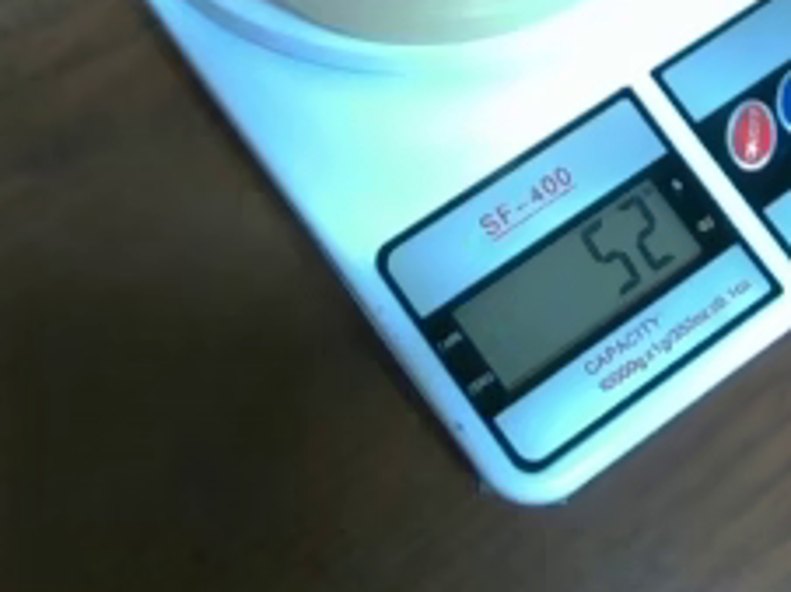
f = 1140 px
Input: If the two vertical halves of the frame changed places, would the display be found to the left of the centre line?
Output: yes
Input: Suppose a fan blew on the scale at x=593, y=190 from the side that faces the centre of the picture. Which way would it get pushed, right or left?
Output: right
Input: Suppose the left side of the image were blacked out. Would the display be hidden?
Output: no
